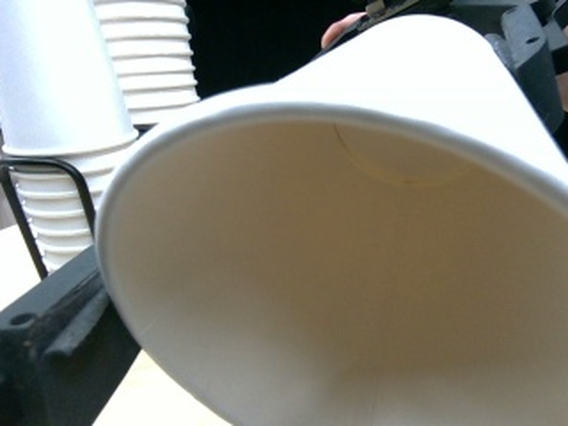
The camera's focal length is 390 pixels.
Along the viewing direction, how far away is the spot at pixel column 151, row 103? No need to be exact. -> Roughly 13 in.
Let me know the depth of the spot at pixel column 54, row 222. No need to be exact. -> Roughly 11 in.
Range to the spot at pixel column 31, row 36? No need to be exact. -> Roughly 9 in.
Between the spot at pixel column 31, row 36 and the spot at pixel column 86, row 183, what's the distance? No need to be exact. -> Roughly 4 in.
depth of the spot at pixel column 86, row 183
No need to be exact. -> Roughly 10 in.
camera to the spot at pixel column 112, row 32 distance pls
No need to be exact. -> Roughly 11 in.
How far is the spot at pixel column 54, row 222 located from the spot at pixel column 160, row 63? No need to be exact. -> Roughly 6 in.
